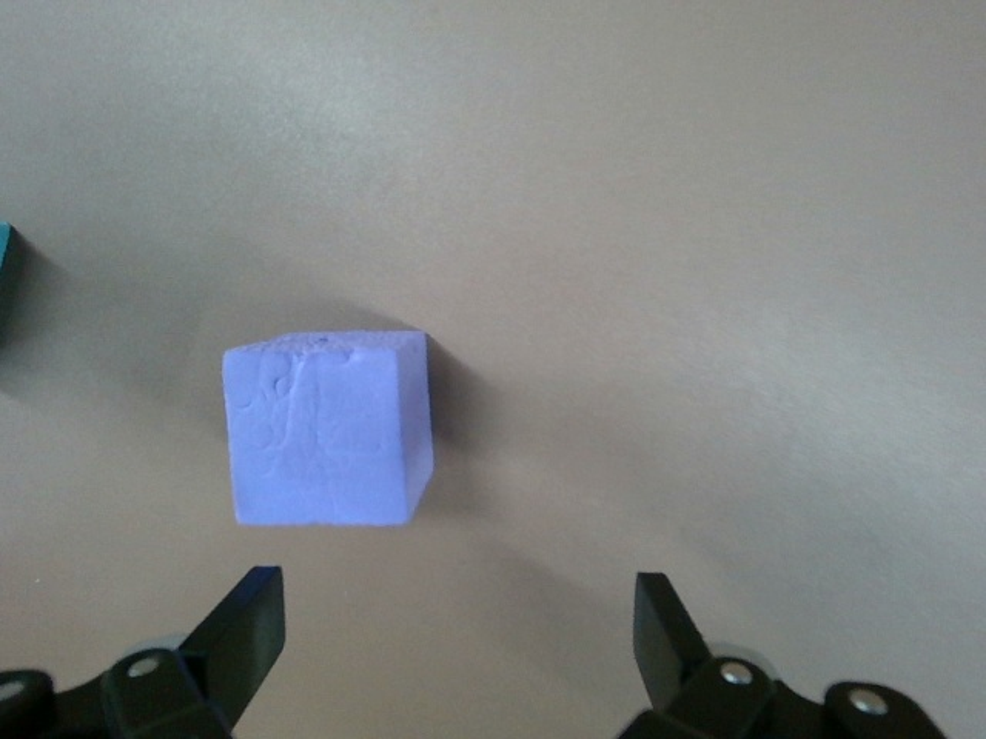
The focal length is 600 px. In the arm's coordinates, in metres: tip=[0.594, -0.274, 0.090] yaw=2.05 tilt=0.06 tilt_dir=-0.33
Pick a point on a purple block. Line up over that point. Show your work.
Purple block: at (327, 408)
Where the gripper would land: (484, 491)
Offset right in the picture ≈ -0.046 m
Offset up in the picture ≈ 0.048 m
Picture right, in the arm's axes = (cos(yaw), sin(yaw)) = (cos(2.05), sin(2.05)) = (-0.461, 0.887)
Picture up, in the arm's axes = (-sin(yaw), cos(yaw)) = (-0.887, -0.461)
Move = offset right × picture right + offset up × picture up = -0.046 × (-0.461, 0.887) + 0.048 × (-0.887, -0.461) = (-0.021, -0.063) m
Target = tip + move = (0.594, -0.274) + (-0.021, -0.063) = (0.573, -0.337) m
Distance to move = √((-0.021)² + (-0.063)²) = 0.066 m
Lined up before moving (within 0.02 m)? 0.066 ≥ 0.02, so no
